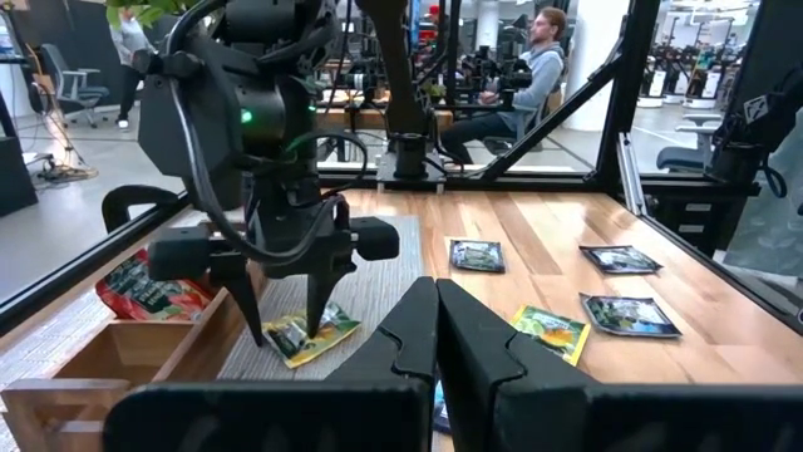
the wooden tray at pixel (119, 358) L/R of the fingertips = left
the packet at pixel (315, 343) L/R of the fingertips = left
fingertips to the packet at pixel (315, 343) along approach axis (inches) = 7.9
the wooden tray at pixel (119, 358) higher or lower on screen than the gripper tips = lower
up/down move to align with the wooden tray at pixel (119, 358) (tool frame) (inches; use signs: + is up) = -5.2
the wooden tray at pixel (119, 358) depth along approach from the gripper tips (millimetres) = 144
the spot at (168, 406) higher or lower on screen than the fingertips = lower
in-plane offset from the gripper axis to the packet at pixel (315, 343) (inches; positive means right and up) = -3.5, -6.2
